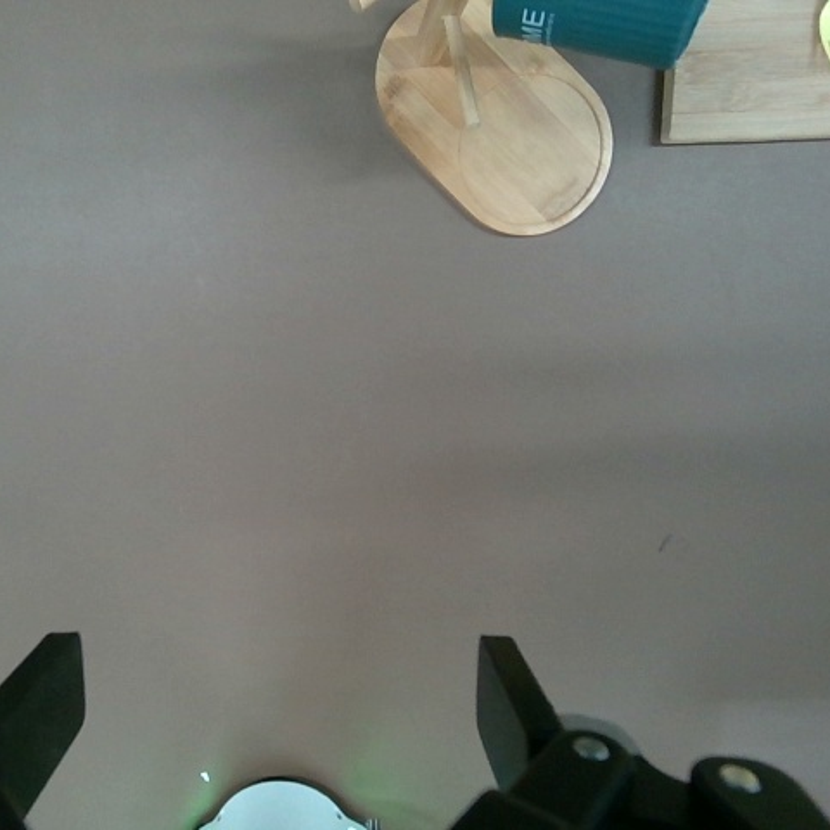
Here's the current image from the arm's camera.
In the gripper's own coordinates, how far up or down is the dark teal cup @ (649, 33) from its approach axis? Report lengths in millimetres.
up by 236 millimetres

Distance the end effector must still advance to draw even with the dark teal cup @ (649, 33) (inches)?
approximately 7.0 inches

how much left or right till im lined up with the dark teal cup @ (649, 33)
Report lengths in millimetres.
right by 168 millimetres

